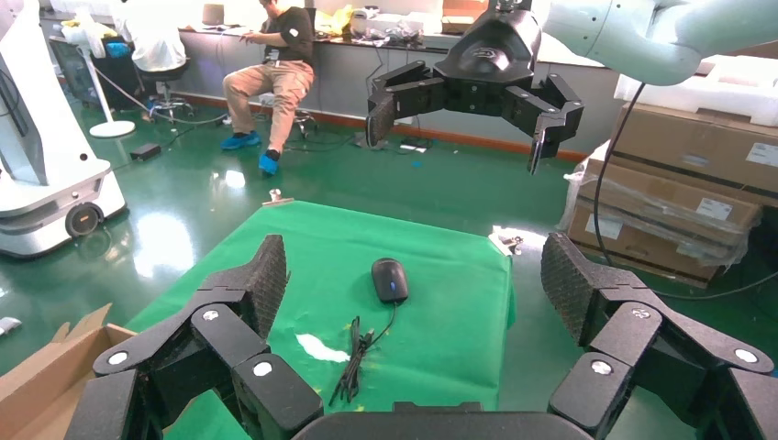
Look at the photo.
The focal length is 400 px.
> nearer the camera? the person at <274, 56> or the black mouse at <389, 279>
In the depth comparison of the person at <274, 56> and the black mouse at <389, 279>, the closer one is the black mouse.
> I'm about to grab the black mouse at <389, 279>. How wide is it? Round it.
A gripper closing on the black mouse at <389, 279> needs an opening of about 6 cm.
